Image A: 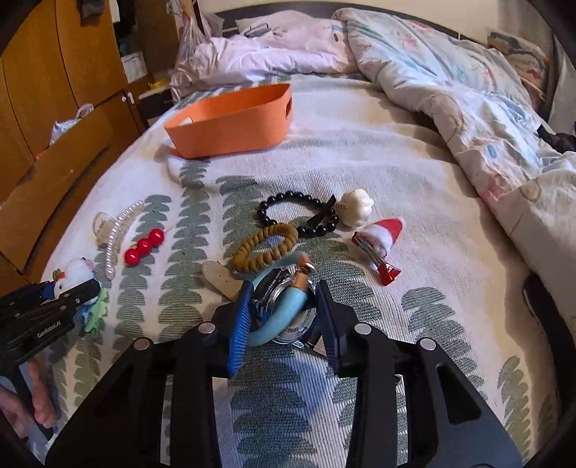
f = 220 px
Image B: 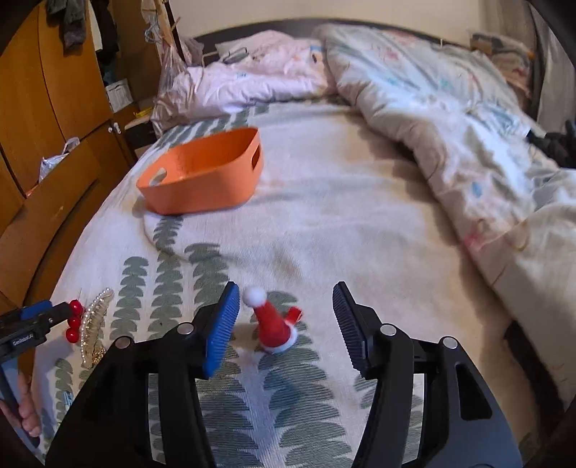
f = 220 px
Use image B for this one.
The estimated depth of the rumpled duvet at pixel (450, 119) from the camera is 25.5 cm.
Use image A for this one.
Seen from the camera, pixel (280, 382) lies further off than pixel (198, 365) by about 5.2 cm.
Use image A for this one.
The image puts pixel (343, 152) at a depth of 27.3 cm.
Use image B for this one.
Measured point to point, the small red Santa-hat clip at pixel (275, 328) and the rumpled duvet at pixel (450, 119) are 38.9 cm apart.
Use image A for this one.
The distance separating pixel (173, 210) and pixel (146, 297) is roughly 12.0 cm.
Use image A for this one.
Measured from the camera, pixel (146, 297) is 17.2 cm away.
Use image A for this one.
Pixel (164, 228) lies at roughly 23.6 cm from the camera.
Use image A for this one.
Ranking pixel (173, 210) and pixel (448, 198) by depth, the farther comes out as pixel (173, 210).
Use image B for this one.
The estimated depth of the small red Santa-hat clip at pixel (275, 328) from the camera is 14.3 cm.
